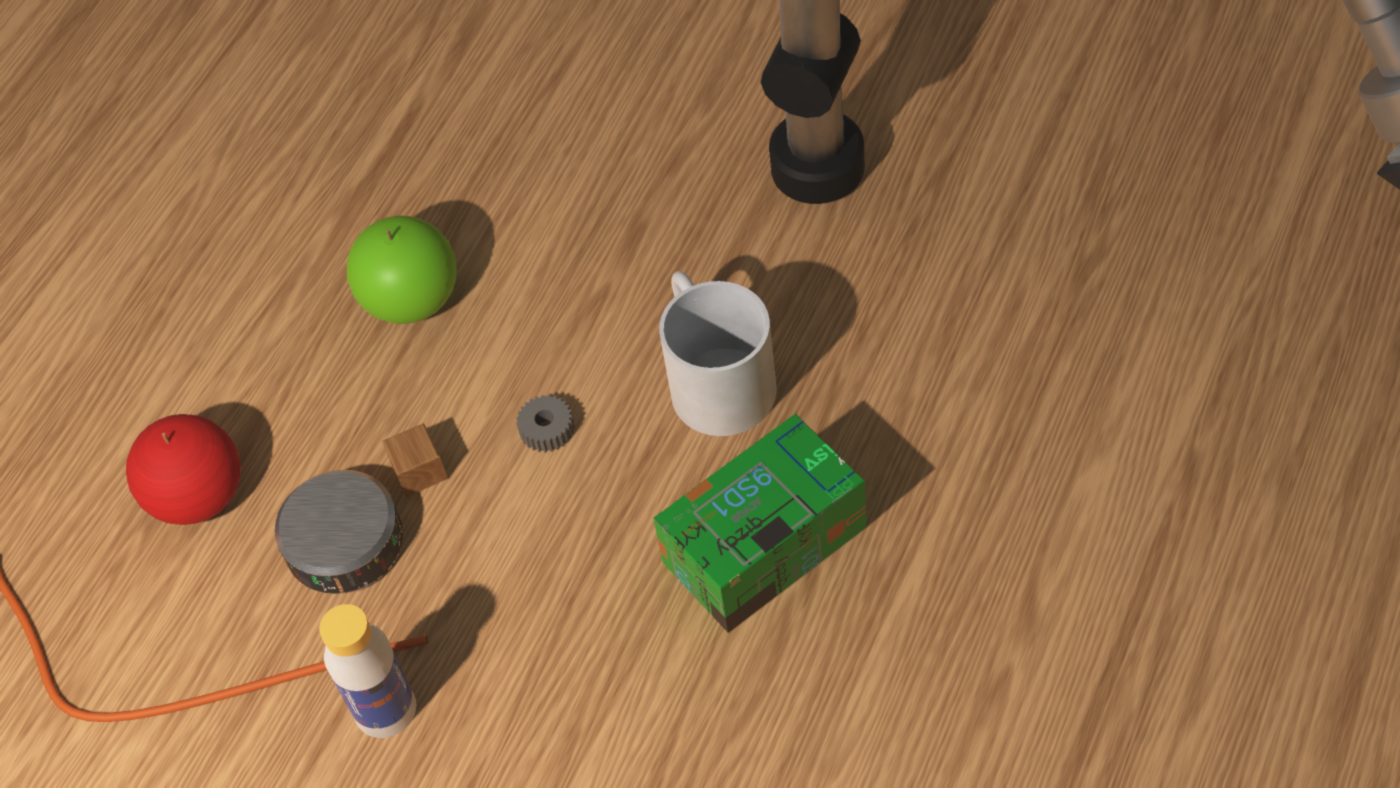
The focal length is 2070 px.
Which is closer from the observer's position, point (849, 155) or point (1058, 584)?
point (1058, 584)

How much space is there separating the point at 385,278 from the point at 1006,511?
1.571ft

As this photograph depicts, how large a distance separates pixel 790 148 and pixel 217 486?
498 mm

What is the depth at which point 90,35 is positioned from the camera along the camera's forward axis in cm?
177.2

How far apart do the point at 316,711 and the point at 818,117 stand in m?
0.561

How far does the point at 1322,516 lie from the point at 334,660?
0.668 metres

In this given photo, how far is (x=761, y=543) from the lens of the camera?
1365 mm

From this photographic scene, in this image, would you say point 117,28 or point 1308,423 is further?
point 117,28

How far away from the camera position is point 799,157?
158.0 centimetres

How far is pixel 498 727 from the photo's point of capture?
4.526 feet

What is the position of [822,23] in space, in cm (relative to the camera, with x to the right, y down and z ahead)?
(8.6, -26.0, 145.4)

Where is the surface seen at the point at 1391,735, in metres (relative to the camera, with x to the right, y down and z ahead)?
(0.441, 0.218, 1.321)

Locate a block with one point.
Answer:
(415, 459)

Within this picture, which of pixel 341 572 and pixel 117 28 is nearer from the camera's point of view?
pixel 341 572

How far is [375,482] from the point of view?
1.454 metres

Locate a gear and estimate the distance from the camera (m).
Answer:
(549,432), 1.488 m

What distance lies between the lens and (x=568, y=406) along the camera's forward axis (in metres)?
1.499

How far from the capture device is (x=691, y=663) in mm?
1393

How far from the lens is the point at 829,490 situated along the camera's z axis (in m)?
1.383
